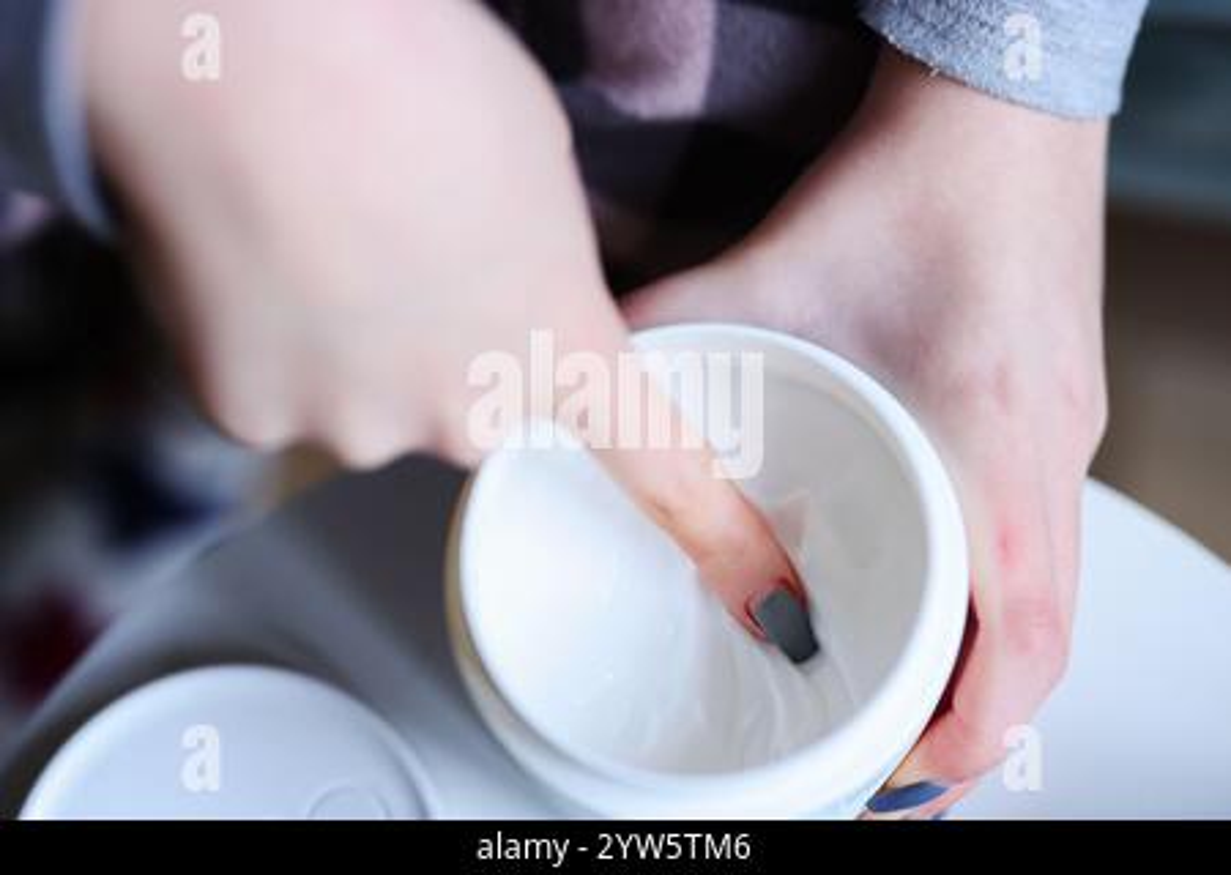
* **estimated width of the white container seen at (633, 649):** 9.0 cm
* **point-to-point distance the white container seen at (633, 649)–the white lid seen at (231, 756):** 8.1 cm
